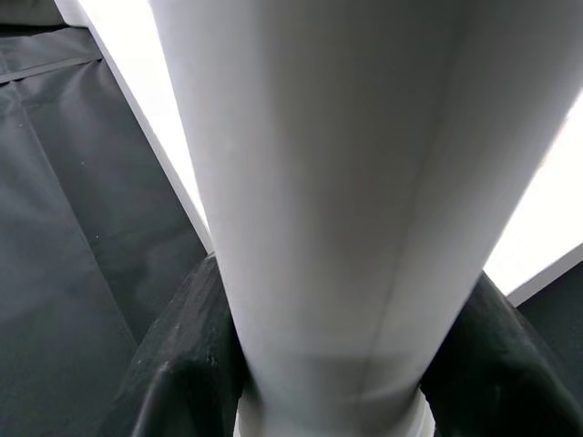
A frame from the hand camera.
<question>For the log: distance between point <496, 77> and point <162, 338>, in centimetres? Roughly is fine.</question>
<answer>Roughly 6 centimetres in a straight line.</answer>
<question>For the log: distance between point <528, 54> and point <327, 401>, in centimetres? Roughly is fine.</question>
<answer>Roughly 6 centimetres in a straight line.</answer>
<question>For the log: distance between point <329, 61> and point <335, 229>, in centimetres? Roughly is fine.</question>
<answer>Roughly 2 centimetres in a straight line.</answer>
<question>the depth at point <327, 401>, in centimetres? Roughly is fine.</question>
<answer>Roughly 6 centimetres.</answer>
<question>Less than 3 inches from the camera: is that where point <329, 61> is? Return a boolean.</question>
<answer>true</answer>
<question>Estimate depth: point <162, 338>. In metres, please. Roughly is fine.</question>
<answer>0.06 metres or so.</answer>
